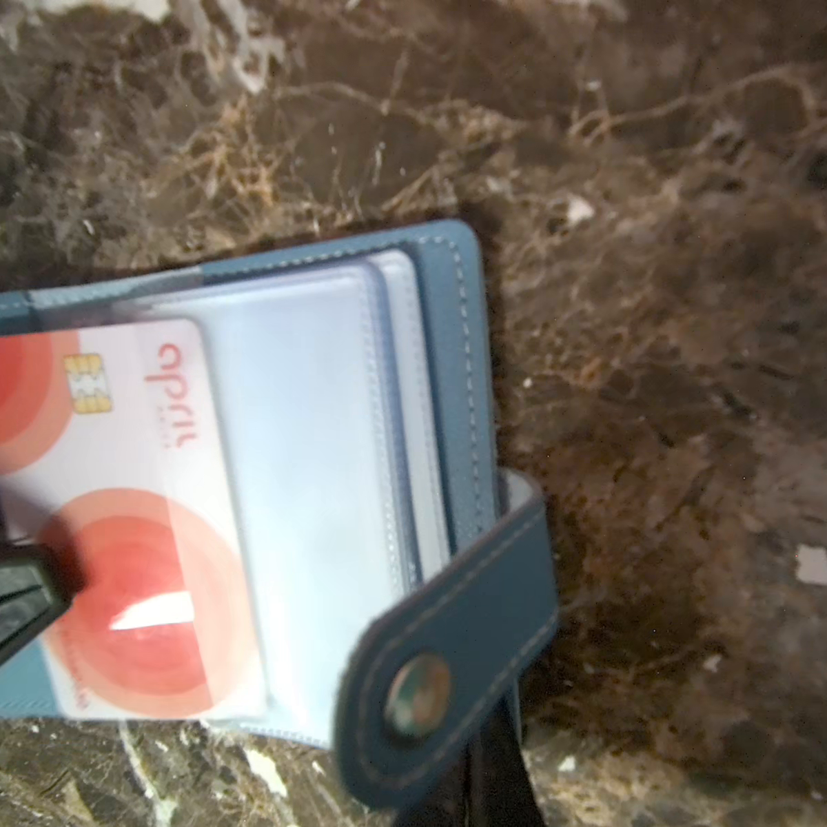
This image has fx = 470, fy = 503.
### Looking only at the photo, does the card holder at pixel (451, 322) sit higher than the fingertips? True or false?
True

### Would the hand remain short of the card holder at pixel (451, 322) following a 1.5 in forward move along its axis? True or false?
False

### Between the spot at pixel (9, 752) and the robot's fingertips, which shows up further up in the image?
The robot's fingertips

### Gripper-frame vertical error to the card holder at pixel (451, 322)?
Up by 2.6 in

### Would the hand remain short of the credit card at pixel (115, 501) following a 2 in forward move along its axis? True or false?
False

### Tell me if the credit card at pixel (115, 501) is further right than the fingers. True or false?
False

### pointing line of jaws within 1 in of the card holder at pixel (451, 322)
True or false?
False

